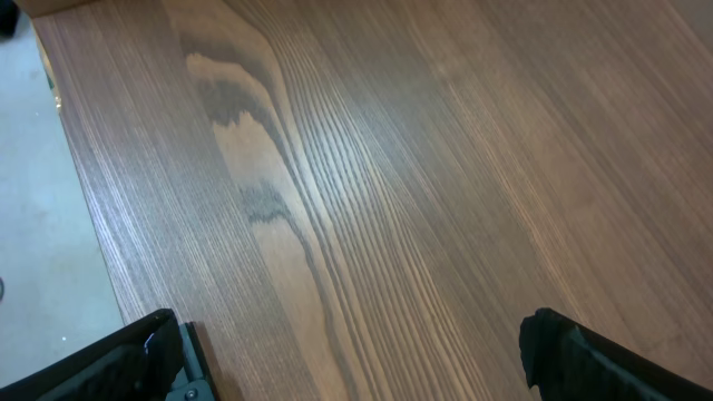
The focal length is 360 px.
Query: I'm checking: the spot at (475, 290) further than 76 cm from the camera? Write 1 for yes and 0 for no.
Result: 0
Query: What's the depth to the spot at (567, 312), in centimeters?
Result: 38.4
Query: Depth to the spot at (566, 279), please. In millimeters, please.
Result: 394
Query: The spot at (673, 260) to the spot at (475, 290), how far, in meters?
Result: 0.241
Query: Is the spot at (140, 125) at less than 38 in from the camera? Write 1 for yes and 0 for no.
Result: 1
